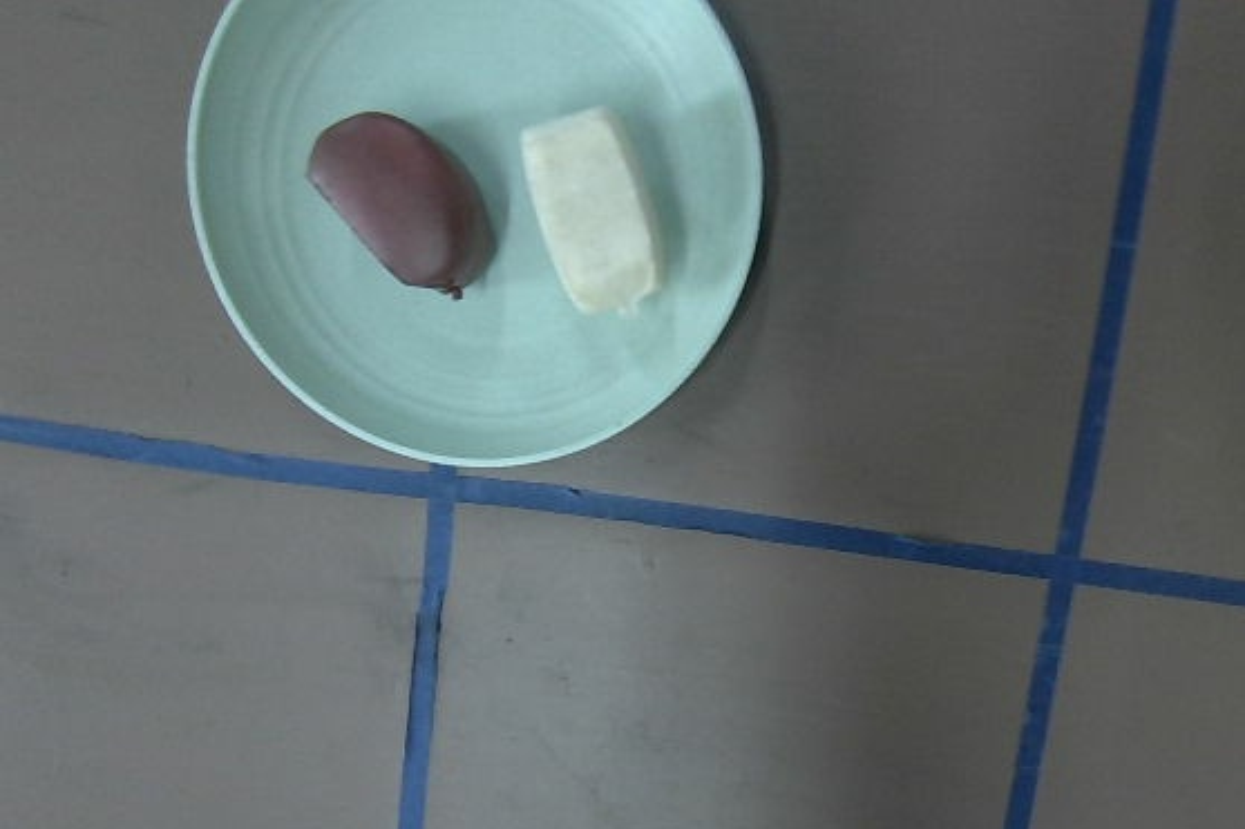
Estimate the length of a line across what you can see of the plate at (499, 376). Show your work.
Real size ≈ 19.6 cm
Edge pixels: (197, 232), (756, 232)
Size in the image = 756 - 197 = 559 px
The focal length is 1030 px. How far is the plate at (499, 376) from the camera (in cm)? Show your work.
Distance = focal length × real size / size in the image = 1030 × 19.6 / 559 = 36.1 cm
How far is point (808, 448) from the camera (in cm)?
39.2
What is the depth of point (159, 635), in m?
0.41
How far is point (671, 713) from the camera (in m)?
0.41
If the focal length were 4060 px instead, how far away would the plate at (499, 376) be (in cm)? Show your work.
Distance = focal length × real size / size in the image = 4060 × 19.6 / 559 = 142.4 cm
